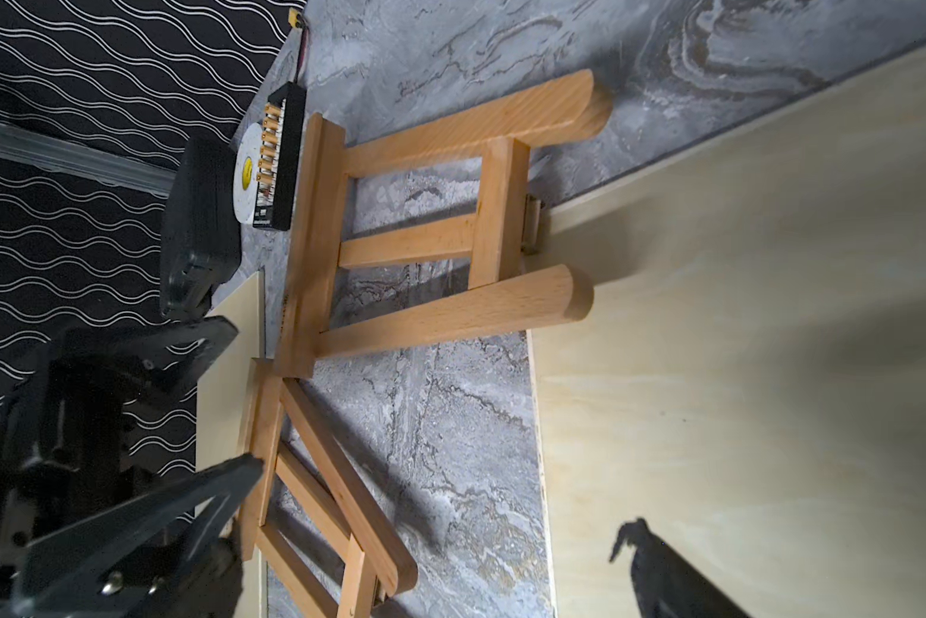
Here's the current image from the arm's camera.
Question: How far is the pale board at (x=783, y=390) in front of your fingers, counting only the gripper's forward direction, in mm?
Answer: 46

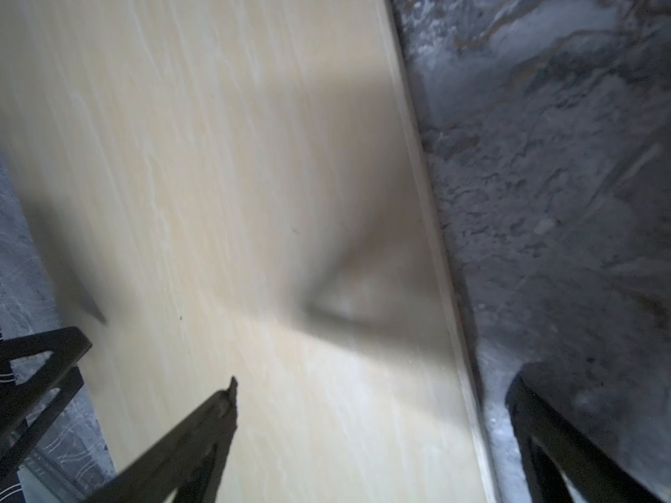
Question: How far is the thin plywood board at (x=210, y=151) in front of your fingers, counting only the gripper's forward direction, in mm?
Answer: 57

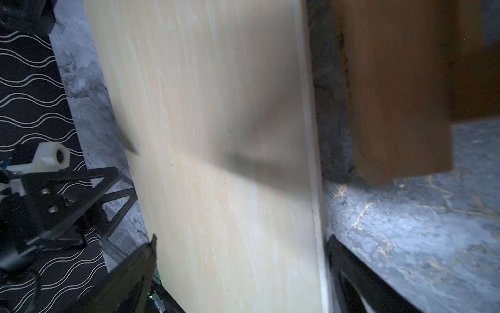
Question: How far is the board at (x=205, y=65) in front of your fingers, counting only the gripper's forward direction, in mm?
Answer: 68

